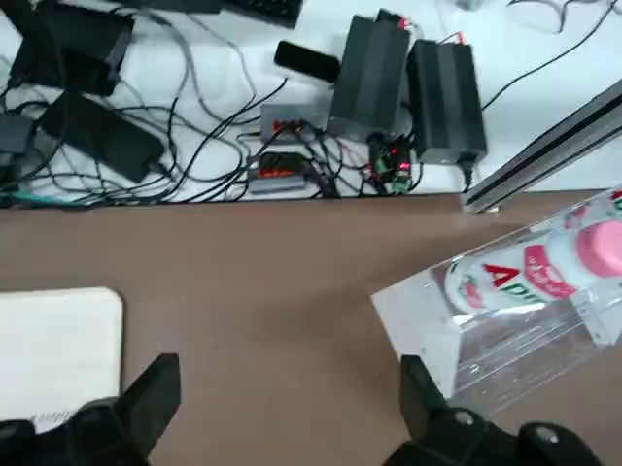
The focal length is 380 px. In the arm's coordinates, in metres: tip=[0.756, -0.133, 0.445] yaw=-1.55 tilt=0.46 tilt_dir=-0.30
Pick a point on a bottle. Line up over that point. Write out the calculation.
Bottle: at (551, 264)
Where the gripper would land: (267, 360)
Offset right in the picture ≈ 0.214 m
Offset up in the picture ≈ 0.072 m
Picture right, in the arm's axes = (cos(yaw), sin(yaw)) = (cos(-1.55), sin(-1.55)) = (0.021, -1.000)
Picture up, in the arm's axes = (-sin(yaw), cos(yaw)) = (1.000, 0.021)
Move = offset right · picture right + offset up · picture up = 0.214 · (0.021, -1.000) + 0.072 · (1.000, 0.021) = (0.076, -0.212) m
Goal = tip + move = (0.756, -0.133) + (0.076, -0.212) = (0.832, -0.345) m
Length of the move = √(0.076² + (-0.212)²) = 0.225 m
Lined up to begin with (within 0.02 m)? 0.225 ≥ 0.02, so no
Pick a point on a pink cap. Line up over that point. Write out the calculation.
Pink cap: at (599, 242)
Where the gripper would land: (267, 360)
Offset right in the picture ≈ 0.218 m
Offset up in the picture ≈ 0.077 m
Picture right, in the arm's axes = (cos(yaw), sin(yaw)) = (cos(-1.55), sin(-1.55)) = (0.021, -1.000)
Picture up, in the arm's axes = (-sin(yaw), cos(yaw)) = (1.000, 0.021)
Move = offset right · picture right + offset up · picture up = 0.218 · (0.021, -1.000) + 0.077 · (1.000, 0.021) = (0.082, -0.216) m
Goal = tip + move = (0.756, -0.133) + (0.082, -0.216) = (0.838, -0.349) m
Length of the move = √(0.082² + (-0.216)²) = 0.231 m
Lined up to begin with (within 0.02 m)? 0.231 ≥ 0.02, so no
